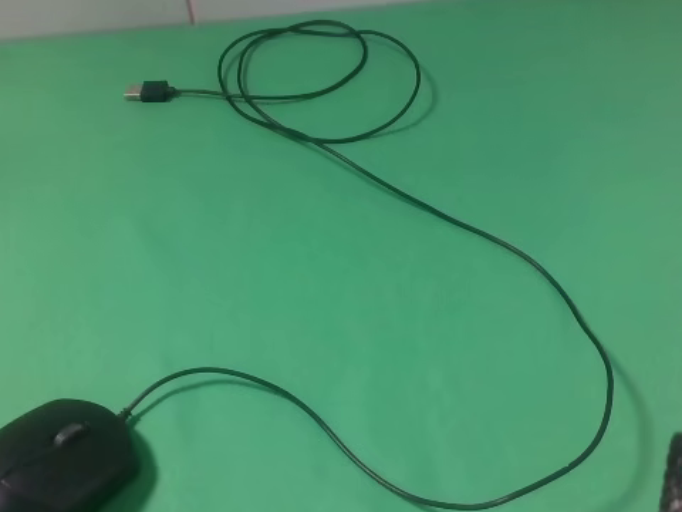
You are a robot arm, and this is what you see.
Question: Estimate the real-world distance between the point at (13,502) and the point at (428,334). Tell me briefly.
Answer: Roughly 21.7 centimeters.

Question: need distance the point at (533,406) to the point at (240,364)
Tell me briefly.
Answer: The distance is about 14.8 centimeters.

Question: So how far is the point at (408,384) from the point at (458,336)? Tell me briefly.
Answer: 4.1 centimeters

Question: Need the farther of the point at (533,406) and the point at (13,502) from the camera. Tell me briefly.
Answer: That's the point at (533,406).

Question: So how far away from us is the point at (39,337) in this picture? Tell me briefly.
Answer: Depth: 46.2 centimeters.

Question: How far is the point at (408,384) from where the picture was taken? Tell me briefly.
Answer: Roughly 43.1 centimeters.

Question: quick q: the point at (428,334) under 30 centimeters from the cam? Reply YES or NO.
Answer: NO.

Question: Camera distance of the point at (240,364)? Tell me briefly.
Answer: 44.3 centimeters, roughly.

